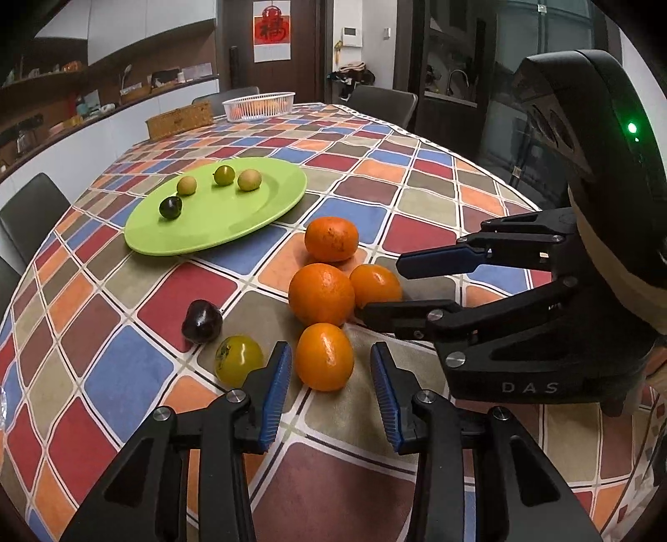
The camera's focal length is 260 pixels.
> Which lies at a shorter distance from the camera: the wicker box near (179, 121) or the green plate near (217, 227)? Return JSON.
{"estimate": "green plate"}
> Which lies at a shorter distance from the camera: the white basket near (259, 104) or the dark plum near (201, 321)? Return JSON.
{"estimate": "dark plum"}
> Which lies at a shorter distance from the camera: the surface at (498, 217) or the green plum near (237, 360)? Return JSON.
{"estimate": "green plum near (237, 360)"}
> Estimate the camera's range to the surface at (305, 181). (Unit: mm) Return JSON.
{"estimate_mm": 261}
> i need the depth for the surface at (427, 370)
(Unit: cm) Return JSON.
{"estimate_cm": 13.8}
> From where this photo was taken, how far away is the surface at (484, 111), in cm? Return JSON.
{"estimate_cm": 98.5}
